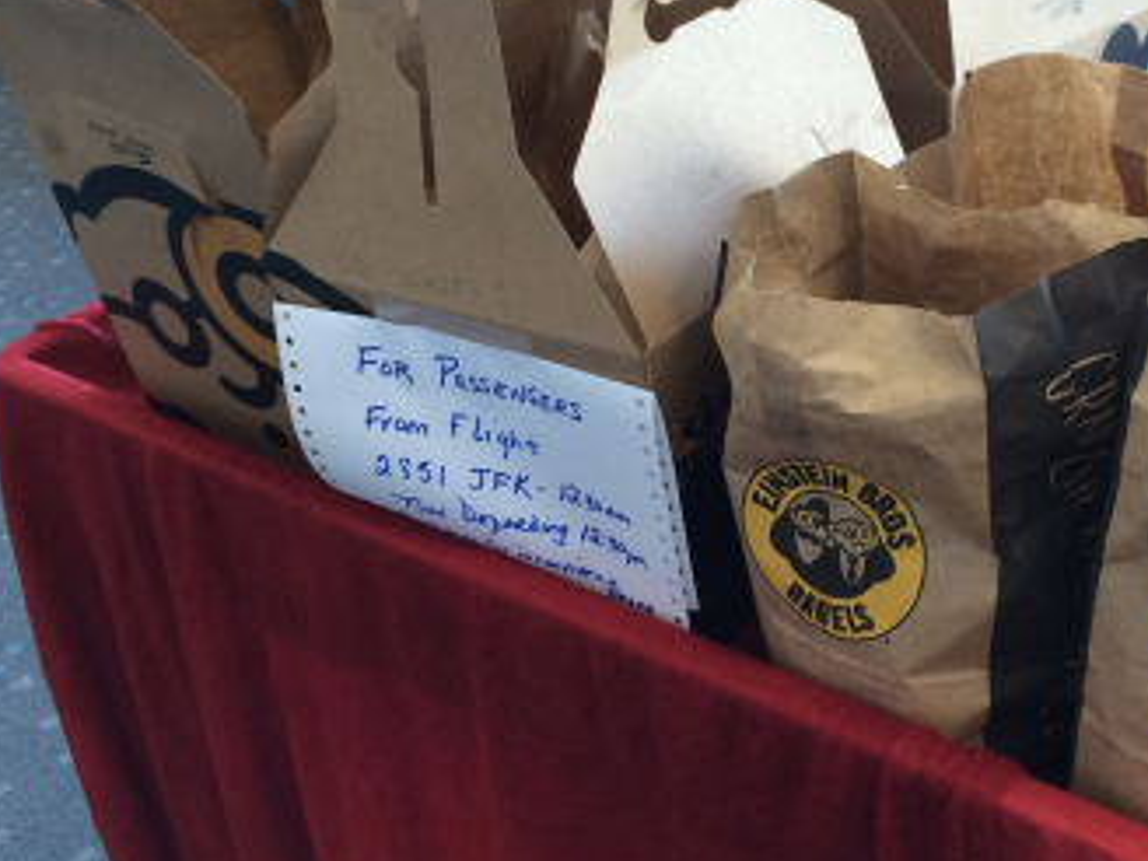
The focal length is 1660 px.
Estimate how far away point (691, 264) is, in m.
0.884
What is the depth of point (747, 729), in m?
0.845
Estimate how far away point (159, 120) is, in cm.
93.6
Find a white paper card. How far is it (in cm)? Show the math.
Location: (491, 449)
Edge pixels: (281, 348), (684, 544)
Span in pixels = √((684 − 281)² + (544 − 348)²) = 448 px
Real span ≈ 24.0 cm
Depth = focal length × real span / span in pixels = 1660 × 24.0 / 448 = 88.9 cm
